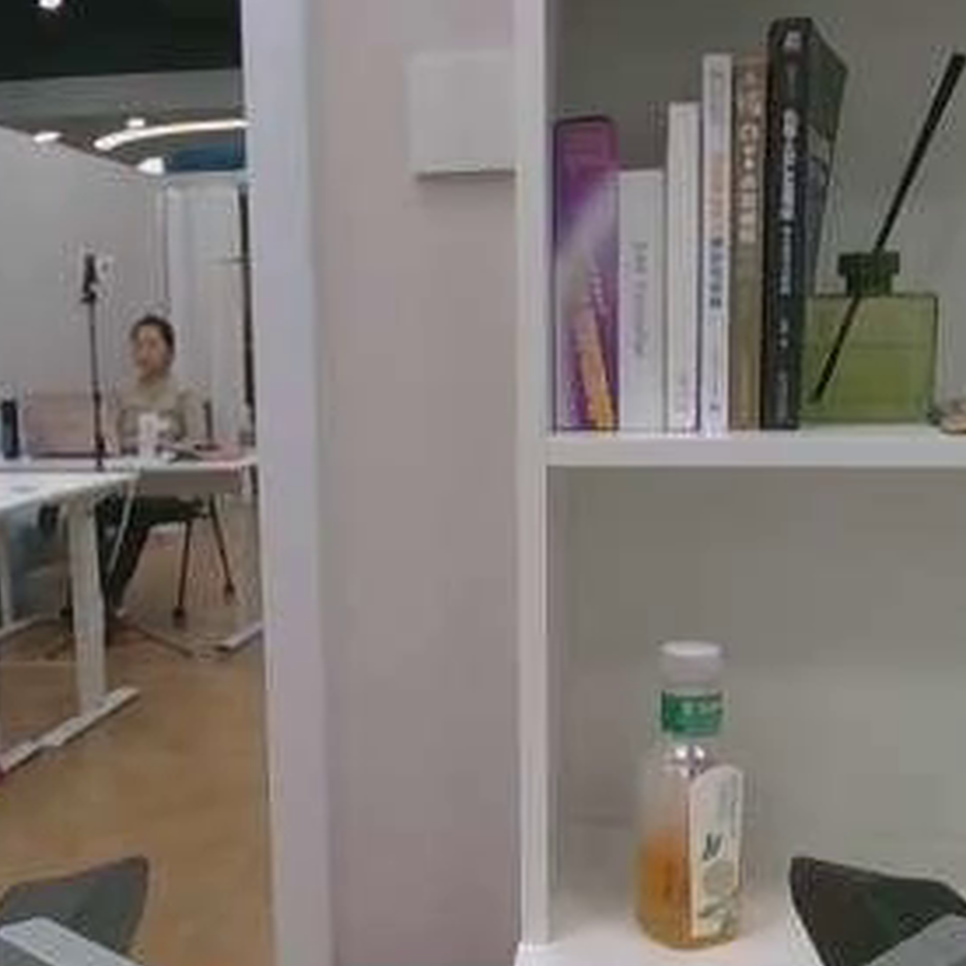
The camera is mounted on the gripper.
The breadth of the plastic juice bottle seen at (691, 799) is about 64 millimetres.
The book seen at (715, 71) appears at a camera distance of 868 millimetres.
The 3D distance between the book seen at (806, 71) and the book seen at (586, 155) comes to 146 millimetres.
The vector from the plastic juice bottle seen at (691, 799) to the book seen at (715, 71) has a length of 469 millimetres.
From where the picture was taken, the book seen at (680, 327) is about 902 millimetres away.
